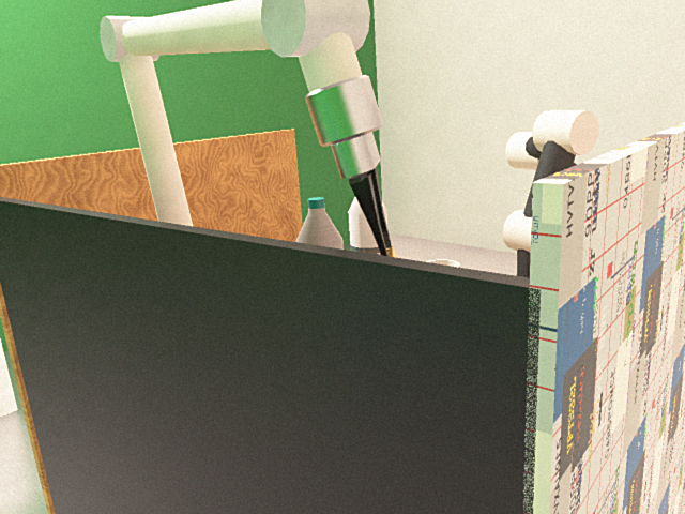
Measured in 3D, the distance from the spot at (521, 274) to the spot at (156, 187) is 29.1in.
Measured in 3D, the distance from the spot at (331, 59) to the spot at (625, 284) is 13.9in.
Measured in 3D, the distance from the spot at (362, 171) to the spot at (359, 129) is 1.8in.
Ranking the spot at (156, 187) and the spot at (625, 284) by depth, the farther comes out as the spot at (156, 187).
